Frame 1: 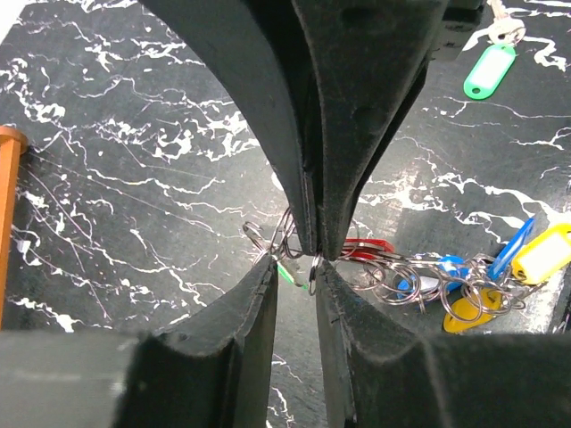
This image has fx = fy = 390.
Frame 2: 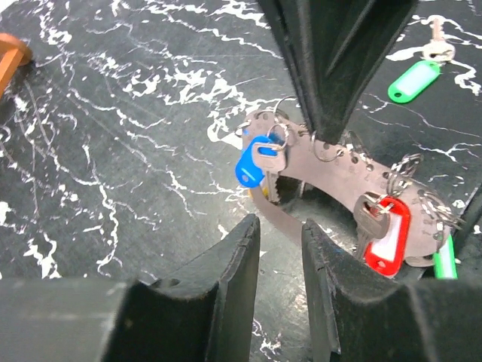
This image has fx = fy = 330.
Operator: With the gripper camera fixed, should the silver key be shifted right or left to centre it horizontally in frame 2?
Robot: Left.
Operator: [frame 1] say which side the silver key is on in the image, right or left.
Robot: Right.
